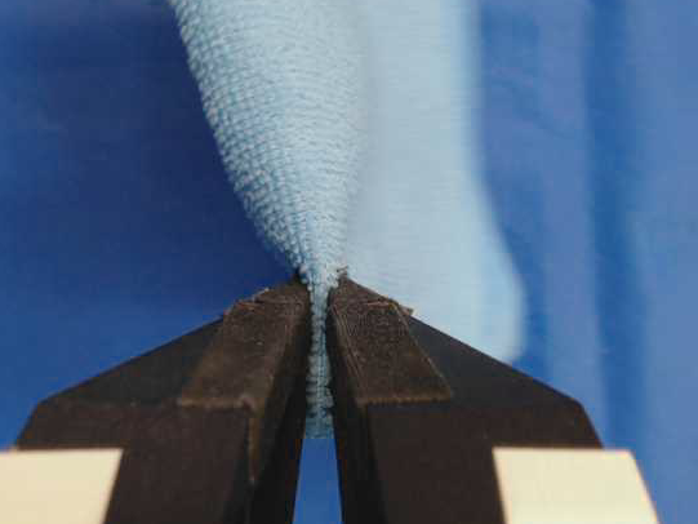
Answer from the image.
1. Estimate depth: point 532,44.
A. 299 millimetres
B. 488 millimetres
A
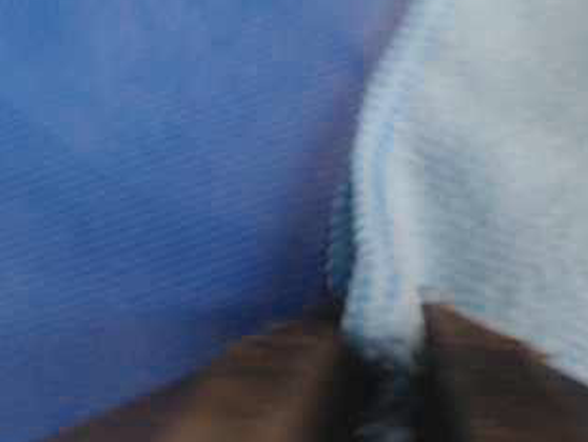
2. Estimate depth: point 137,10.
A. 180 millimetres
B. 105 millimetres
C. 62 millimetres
A
